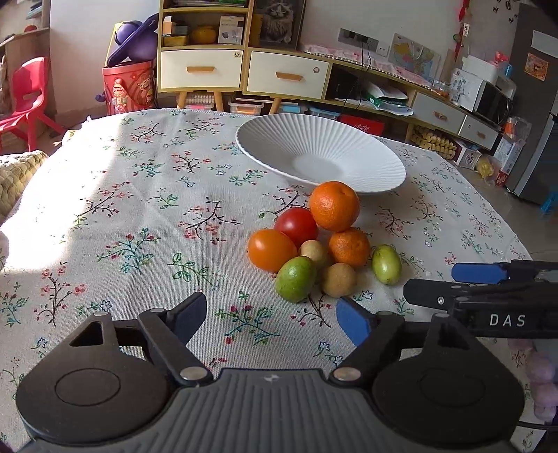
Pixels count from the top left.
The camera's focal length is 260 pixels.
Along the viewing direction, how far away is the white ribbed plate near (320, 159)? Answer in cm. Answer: approximately 34.0 centimeters
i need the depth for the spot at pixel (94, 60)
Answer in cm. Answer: approximately 91.2 centimeters
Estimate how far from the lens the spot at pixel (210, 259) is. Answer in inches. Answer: approximately 7.8 inches
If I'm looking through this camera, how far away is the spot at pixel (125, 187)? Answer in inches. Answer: approximately 9.7 inches
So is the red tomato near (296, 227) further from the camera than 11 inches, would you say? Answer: no
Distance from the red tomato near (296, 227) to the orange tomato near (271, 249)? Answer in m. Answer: approximately 0.031 meters
